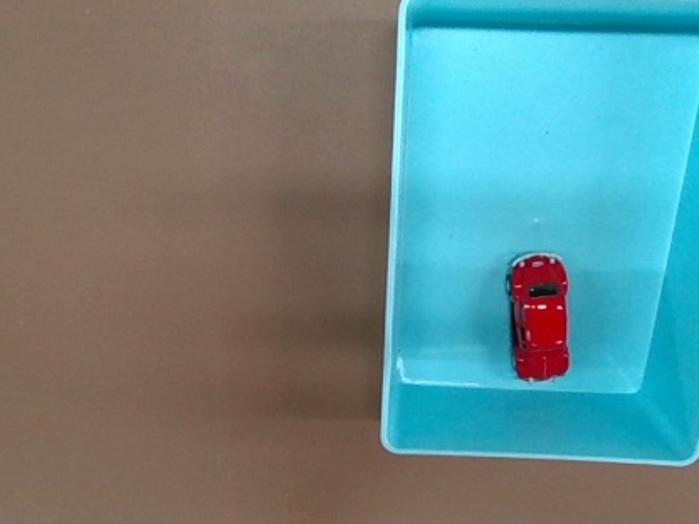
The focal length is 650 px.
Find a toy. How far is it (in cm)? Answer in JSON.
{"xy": [541, 314], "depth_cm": 51.9}
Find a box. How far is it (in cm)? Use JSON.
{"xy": [686, 256], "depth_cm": 50.6}
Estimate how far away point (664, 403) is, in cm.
53.4
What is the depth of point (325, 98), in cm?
50.2
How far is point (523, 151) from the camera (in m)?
0.512
